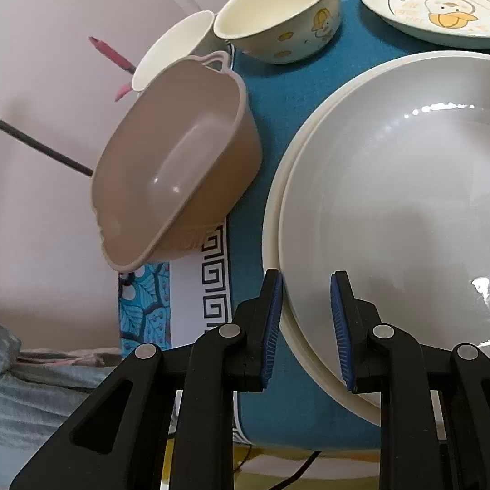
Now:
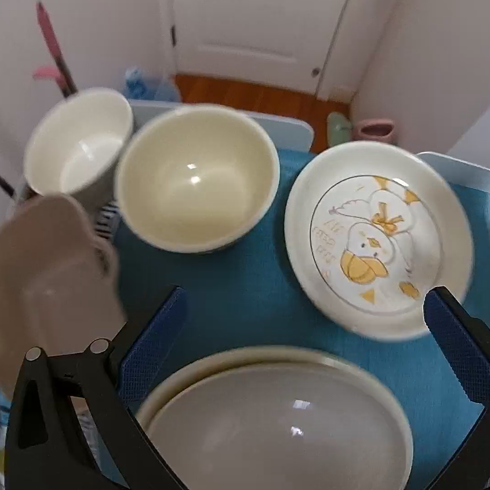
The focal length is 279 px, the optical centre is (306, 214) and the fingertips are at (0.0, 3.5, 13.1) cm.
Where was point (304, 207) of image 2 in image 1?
[378, 1]
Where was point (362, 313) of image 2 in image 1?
[473, 37]
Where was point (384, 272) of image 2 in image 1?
[473, 18]
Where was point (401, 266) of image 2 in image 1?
[485, 12]
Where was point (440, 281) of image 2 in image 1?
out of view
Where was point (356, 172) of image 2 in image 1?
out of view
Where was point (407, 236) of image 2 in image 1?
out of view
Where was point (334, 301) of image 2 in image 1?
[442, 37]
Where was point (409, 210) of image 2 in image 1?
out of view
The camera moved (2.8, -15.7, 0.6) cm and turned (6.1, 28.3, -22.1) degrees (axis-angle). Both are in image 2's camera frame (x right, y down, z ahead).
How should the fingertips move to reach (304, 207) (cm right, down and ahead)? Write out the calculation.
In image 1: (378, 1)
Lens distortion: too large to triangulate
Estimated depth ~ 24.4 cm
Right of the camera = (x - centre x) * depth / focal length = (304 - 306) * 24.4 / 279 = -0.2 cm
Down from the camera = (y - centre y) * depth / focal length = (207 - 214) * 24.4 / 279 = -0.6 cm
Offset = (right, down, depth) - fingertips = (-0.2, -0.6, 24.4) - (0.0, 3.5, 13.1) = (-0.2, -4.1, 11.3) cm
Between the fingers? no
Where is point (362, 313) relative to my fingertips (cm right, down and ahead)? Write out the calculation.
In image 1: (473, 37)
Lens distortion: too large to triangulate
Estimated depth ~ 21.8 cm
Right of the camera ~ 4.6 cm
Down from the camera ~ 8.3 cm
Offset = (right, down, depth) - fingertips = (4.6, 8.3, 21.8) - (0.0, 3.5, 13.1) = (4.6, 4.8, 8.7) cm
Between the fingers? no
